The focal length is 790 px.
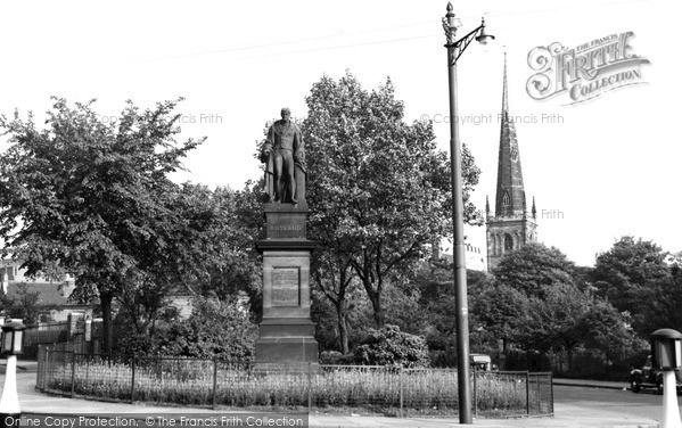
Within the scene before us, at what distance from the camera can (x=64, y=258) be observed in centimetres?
2843

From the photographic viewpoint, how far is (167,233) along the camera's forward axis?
98.8ft

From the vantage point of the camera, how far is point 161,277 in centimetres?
3324

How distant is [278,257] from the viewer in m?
22.4

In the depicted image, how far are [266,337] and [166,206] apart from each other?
11.3 metres

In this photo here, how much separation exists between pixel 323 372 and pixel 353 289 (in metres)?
39.4

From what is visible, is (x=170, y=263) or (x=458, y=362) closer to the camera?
(x=458, y=362)

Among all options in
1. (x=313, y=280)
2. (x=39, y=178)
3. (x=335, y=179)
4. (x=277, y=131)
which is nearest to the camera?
(x=277, y=131)

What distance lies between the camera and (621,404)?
1006 inches

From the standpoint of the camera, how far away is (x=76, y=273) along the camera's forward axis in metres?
27.9

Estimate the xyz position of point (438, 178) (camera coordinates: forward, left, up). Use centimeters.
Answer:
(3994, -492, 180)

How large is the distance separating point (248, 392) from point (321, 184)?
752 inches

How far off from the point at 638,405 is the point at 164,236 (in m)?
17.9

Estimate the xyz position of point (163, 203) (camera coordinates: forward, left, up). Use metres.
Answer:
(30.18, 6.75, 0.41)

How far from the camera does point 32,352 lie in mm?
54541

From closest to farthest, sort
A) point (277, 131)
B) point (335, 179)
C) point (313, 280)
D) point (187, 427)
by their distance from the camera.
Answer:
point (187, 427) < point (277, 131) < point (335, 179) < point (313, 280)

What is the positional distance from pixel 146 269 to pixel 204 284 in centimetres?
2542

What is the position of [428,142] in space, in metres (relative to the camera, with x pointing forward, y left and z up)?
(39.66, -4.38, 3.55)

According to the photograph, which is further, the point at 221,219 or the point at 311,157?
the point at 311,157

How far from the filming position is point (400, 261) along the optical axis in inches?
1678

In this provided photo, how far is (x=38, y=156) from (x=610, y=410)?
2181cm

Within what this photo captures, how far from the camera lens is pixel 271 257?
73.3ft

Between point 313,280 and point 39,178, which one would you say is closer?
point 39,178
